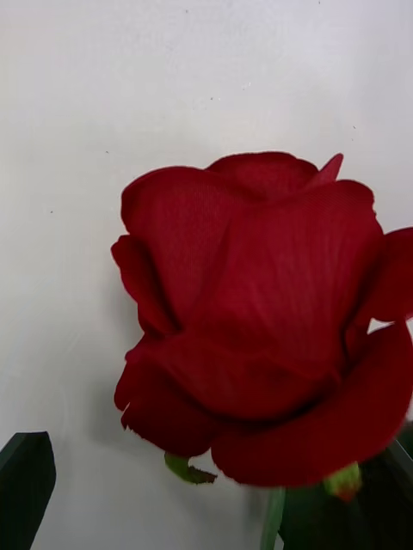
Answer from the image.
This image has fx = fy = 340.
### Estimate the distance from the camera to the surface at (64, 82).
4.8 inches

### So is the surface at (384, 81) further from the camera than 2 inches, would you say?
yep

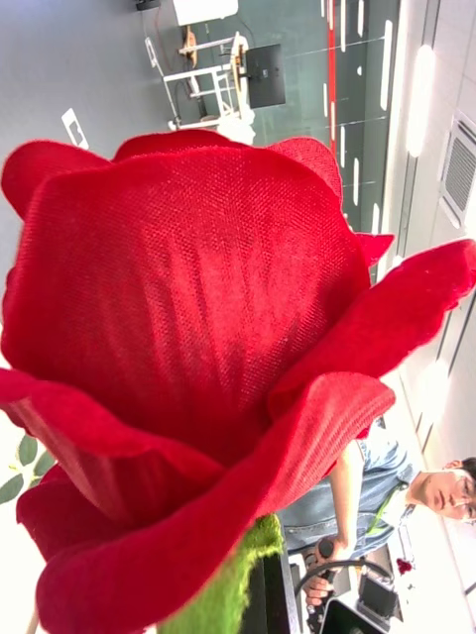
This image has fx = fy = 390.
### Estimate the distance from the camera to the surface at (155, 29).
147.2 inches

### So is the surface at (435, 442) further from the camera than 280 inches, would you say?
nope

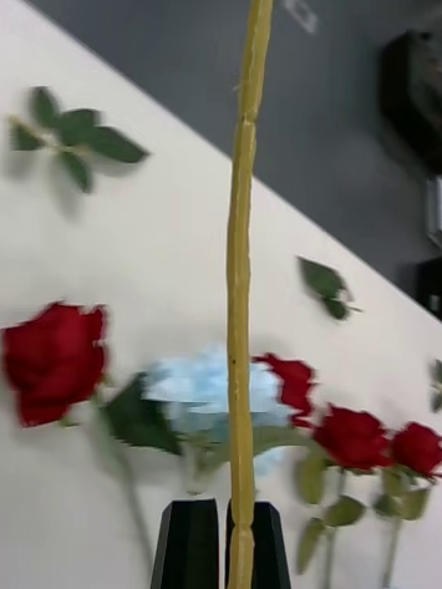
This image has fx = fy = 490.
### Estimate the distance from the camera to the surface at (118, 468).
16.5 inches

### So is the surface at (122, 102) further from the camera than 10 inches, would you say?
yep

